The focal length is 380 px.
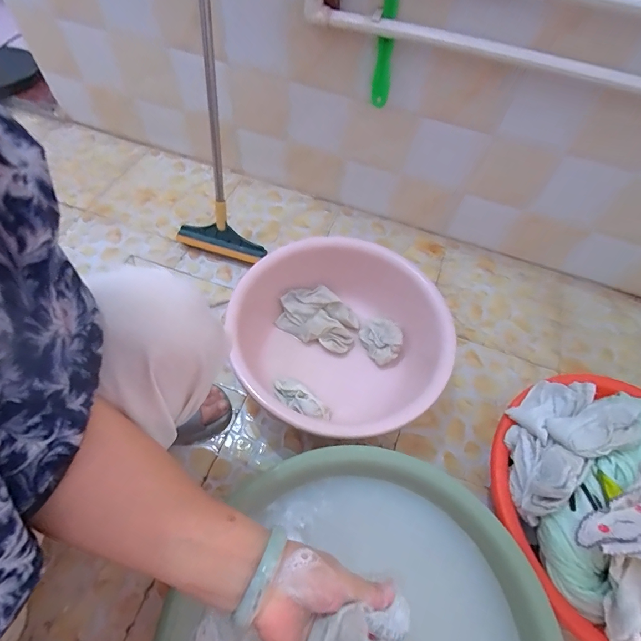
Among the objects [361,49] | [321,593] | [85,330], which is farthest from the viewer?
[361,49]

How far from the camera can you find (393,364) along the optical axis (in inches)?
30.72

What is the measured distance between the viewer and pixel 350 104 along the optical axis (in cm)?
79.0

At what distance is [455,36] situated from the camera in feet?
2.119

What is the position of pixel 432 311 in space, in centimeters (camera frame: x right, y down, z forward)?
(20.8, -1.7, 70.4)

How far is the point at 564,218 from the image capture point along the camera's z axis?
89.8 centimetres

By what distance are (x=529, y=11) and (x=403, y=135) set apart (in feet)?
0.944

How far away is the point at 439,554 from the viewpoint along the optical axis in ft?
1.765

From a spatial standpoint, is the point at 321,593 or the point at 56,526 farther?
the point at 321,593

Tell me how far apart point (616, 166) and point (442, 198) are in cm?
34.4

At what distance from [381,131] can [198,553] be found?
2.694 ft

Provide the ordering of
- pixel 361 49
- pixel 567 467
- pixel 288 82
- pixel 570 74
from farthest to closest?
pixel 288 82 > pixel 361 49 > pixel 570 74 > pixel 567 467

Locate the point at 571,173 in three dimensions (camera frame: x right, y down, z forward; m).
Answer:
(0.545, -0.318, 0.819)

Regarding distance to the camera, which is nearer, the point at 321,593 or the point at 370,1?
the point at 321,593

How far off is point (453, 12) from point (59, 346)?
2.459 feet

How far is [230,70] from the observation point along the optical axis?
82.6 centimetres

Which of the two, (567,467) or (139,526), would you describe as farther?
(567,467)

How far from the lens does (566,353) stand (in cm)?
84.5

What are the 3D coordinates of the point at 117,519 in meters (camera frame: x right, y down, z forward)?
(-0.152, 0.149, 0.283)

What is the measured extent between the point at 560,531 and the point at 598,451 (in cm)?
11.9

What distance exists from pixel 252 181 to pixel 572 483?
96.0 cm

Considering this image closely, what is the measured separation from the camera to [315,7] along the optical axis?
653mm

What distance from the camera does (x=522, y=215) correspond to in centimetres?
90.3
